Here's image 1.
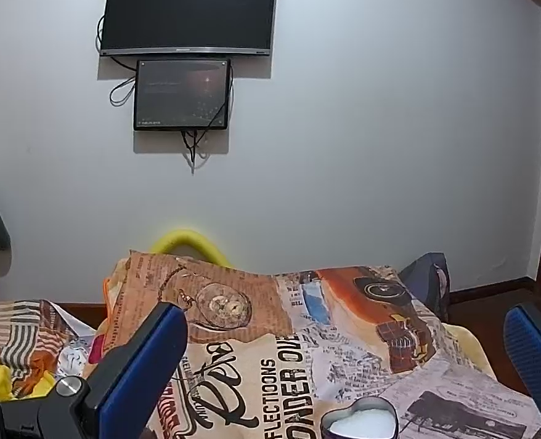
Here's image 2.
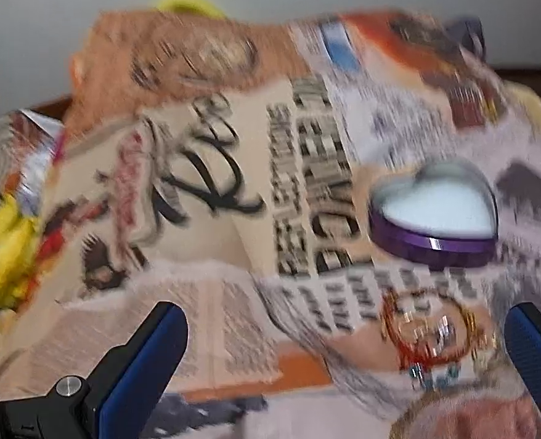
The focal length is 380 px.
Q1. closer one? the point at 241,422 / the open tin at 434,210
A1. the point at 241,422

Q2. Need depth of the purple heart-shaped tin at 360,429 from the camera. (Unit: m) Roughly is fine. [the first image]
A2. 0.4 m

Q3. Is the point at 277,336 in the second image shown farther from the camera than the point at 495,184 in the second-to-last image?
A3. nope

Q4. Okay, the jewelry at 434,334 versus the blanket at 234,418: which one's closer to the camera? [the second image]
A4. the blanket

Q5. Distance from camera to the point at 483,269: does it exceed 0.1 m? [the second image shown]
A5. yep

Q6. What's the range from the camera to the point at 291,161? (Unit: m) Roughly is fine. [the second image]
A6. 0.4 m

